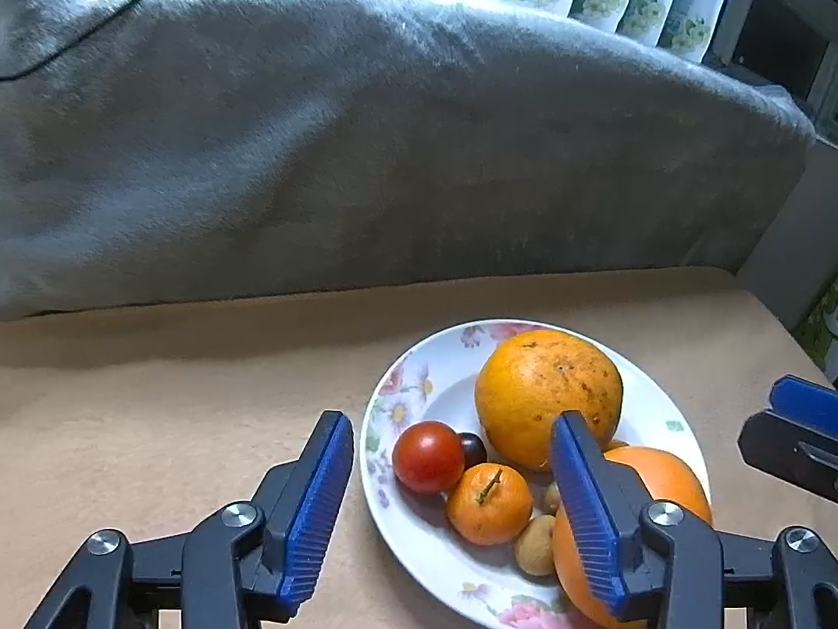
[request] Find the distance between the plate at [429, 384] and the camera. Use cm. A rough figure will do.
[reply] 24
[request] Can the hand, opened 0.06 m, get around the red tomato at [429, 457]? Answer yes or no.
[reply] Yes.
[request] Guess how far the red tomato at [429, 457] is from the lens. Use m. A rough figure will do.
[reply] 0.19
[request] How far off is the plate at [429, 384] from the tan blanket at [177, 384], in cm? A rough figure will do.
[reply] 13
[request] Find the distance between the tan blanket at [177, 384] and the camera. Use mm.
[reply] 221
